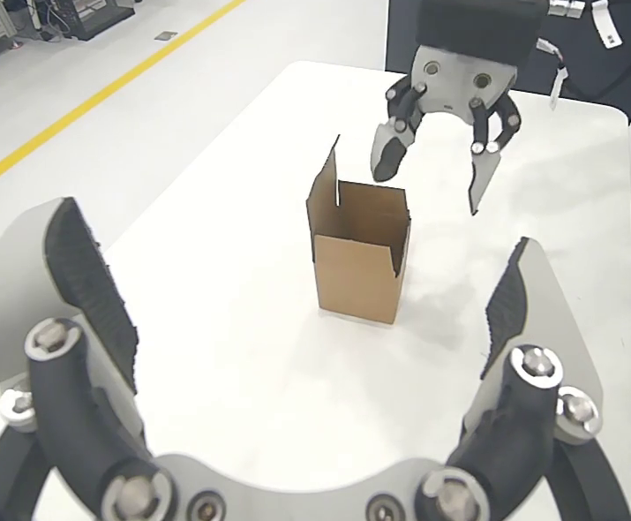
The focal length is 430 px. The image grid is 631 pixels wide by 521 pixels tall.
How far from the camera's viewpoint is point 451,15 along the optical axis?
0.218 metres

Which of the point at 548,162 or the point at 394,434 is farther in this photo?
the point at 548,162

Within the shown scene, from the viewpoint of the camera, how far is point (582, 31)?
1035 millimetres

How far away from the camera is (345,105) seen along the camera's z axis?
71.0 centimetres

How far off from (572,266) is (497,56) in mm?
339

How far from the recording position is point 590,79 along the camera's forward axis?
1.114 meters

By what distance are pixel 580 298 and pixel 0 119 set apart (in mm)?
2545

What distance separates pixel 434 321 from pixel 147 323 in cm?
31.6

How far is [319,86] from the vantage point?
75.4 cm

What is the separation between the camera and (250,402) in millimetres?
418

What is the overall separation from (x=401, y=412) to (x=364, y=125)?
0.447 meters

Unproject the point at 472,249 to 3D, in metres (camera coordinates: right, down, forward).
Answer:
(0.187, -0.014, 0.510)

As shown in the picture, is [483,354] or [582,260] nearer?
[483,354]

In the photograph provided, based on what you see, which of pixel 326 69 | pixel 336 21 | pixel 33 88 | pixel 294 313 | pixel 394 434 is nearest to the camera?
pixel 394 434

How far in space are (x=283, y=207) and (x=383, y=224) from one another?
17.2 centimetres

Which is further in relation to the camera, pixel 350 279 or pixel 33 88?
pixel 33 88

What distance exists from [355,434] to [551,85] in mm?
1185

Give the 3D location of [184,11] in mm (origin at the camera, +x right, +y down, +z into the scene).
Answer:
(-902, -1714, 2698)

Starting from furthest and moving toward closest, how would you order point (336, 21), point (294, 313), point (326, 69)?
1. point (336, 21)
2. point (326, 69)
3. point (294, 313)

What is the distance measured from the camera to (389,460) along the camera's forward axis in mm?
377

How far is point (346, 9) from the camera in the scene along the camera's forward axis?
8.379ft

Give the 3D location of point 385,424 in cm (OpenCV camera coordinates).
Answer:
(6.3, 14.7, 39.7)

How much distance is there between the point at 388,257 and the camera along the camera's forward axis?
38.2 centimetres
